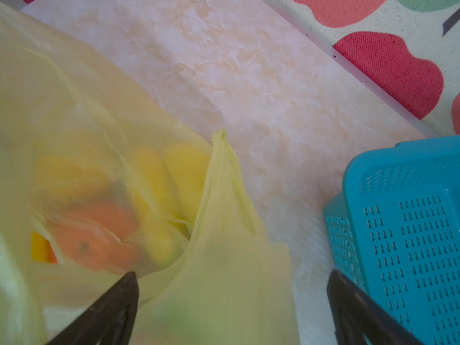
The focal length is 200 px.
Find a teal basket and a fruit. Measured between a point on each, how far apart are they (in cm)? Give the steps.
Teal basket: at (421, 216), depth: about 28.0 cm
Fruit: at (408, 76), depth: about 31.3 cm
Difference in the image plane: about 19.4 cm
Depth difference = 31.3 - 28.0 = 3.3 cm
Straight-line distance = sqrt(difference in the image plane^2 + depth difference^2) = sqrt(19.4^2 + 3.3^2) = 19.7 cm
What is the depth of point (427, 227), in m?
0.275
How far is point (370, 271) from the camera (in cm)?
15.3
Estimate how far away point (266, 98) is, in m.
0.296
